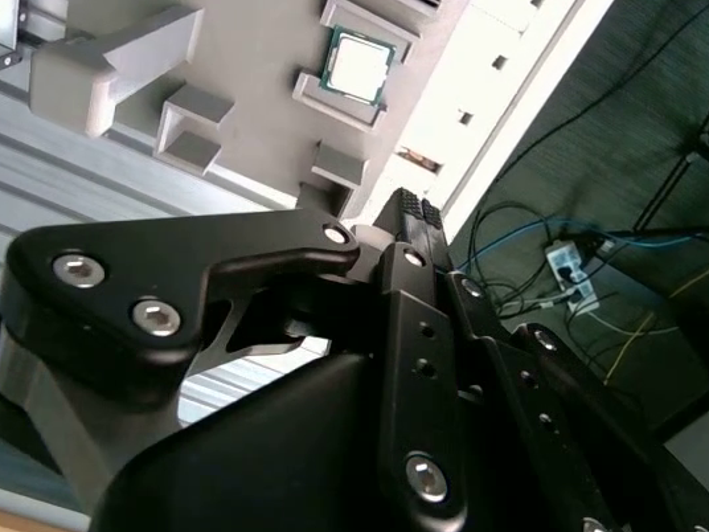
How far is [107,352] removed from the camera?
6.9 centimetres

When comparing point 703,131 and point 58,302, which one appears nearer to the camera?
point 58,302

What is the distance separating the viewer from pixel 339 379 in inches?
3.36

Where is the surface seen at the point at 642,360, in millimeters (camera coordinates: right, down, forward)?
(859, 282, 1524)

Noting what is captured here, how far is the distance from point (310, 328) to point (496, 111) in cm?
28.1

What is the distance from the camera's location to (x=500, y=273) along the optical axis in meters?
1.417

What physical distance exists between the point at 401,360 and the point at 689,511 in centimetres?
5.8

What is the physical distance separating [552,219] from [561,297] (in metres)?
0.233

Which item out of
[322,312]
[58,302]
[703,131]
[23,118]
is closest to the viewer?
[58,302]

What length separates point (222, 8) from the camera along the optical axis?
0.317 metres

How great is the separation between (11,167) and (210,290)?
0.387 metres

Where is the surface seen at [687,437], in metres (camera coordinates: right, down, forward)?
(1.068, 0.550, 1.622)

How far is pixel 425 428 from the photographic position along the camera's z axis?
74 mm

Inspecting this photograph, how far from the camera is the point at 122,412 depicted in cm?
7.3

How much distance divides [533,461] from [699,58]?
1.323 metres

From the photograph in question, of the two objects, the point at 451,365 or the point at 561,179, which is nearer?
the point at 451,365

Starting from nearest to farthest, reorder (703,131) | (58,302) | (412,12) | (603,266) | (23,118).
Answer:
(58,302)
(412,12)
(23,118)
(703,131)
(603,266)

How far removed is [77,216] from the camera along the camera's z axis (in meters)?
0.414

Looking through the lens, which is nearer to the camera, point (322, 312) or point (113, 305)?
point (113, 305)

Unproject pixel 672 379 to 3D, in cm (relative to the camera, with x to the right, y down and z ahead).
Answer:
(97.7, 34.7, 156.0)

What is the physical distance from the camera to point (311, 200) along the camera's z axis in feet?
1.191

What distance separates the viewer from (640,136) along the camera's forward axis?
119.0 cm

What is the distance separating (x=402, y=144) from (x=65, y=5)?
228 millimetres
